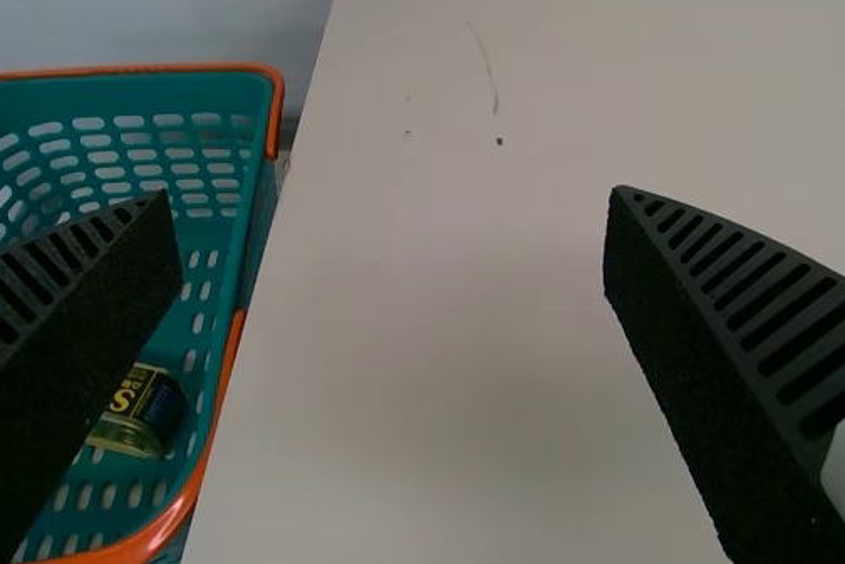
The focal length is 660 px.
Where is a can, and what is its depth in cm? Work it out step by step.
Position in the image: (139, 420)
Edges: (123, 452), (165, 370)
Apparent size = sqrt((165 - 123)**2 + (452 - 370)**2) = 92 px
True size ~ 7.1 cm
Distance from the camera = focal length * true size / apparent size = 660 * 7.1 / 92 = 50.9 cm
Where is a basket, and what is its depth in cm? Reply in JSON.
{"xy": [5, 155], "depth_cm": 53.8}
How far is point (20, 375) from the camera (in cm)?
8.4
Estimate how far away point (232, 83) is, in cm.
53.4
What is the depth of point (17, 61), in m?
0.714
